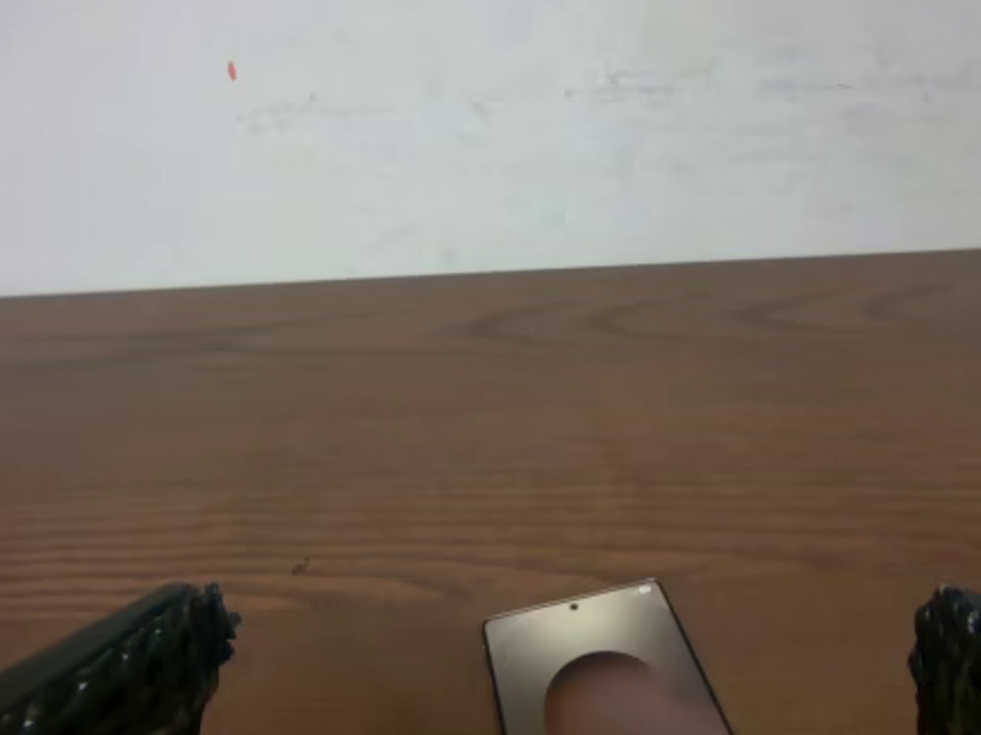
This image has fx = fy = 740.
Query: How far left/right, up/down and in/out from the fingertips is the phone (cm)? Answer in a sentence.
Result: Move 1.2 cm to the right, 15.6 cm down and 12.1 cm forward.
